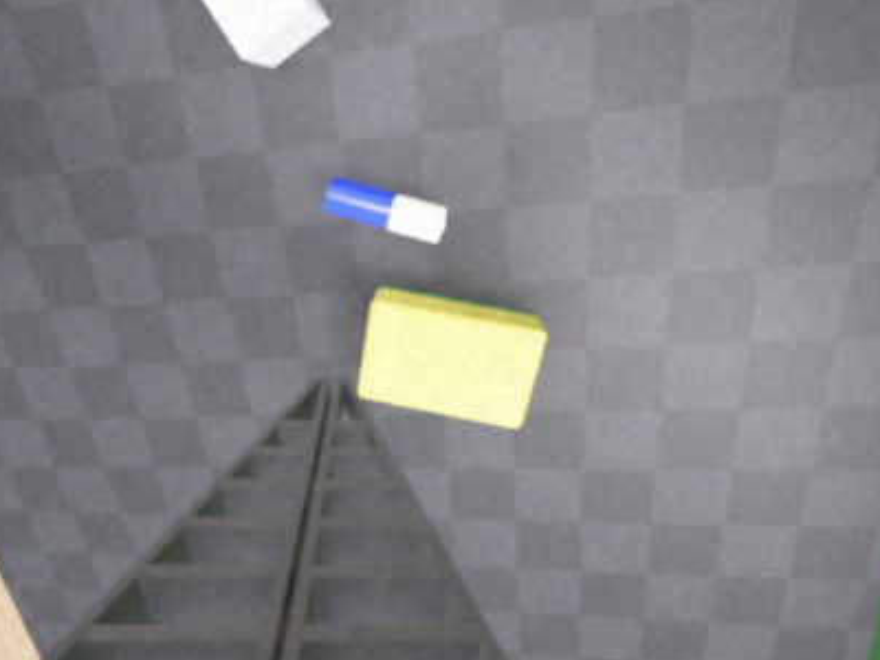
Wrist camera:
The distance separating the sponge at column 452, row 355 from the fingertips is 191 mm.
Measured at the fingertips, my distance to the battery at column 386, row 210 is 184 mm.
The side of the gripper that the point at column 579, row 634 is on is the right.
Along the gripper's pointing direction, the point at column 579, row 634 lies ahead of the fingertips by 149 mm.
